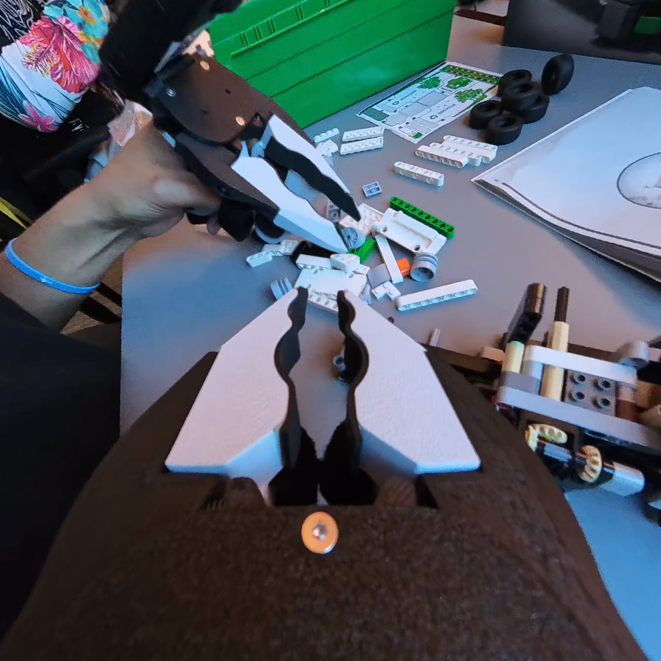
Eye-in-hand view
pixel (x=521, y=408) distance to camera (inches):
5
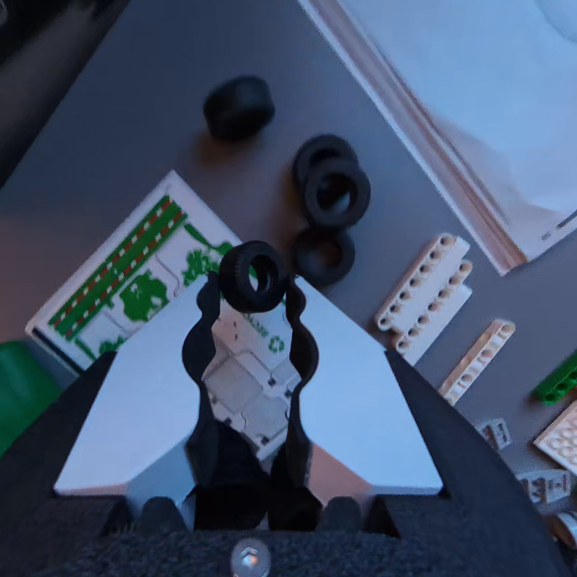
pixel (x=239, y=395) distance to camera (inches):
8
